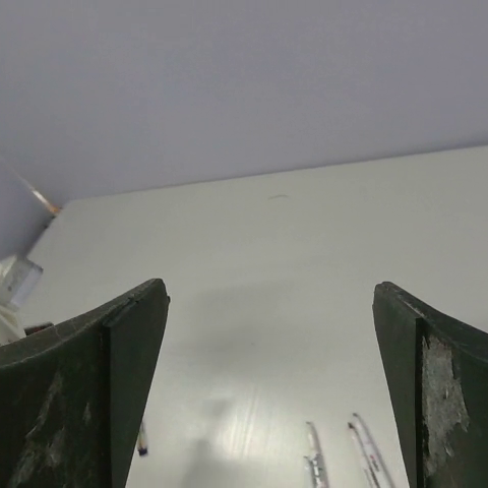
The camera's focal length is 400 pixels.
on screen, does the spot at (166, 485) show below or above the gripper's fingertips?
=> Below.
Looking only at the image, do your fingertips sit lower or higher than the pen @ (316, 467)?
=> Higher.
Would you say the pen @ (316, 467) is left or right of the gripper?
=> Right.
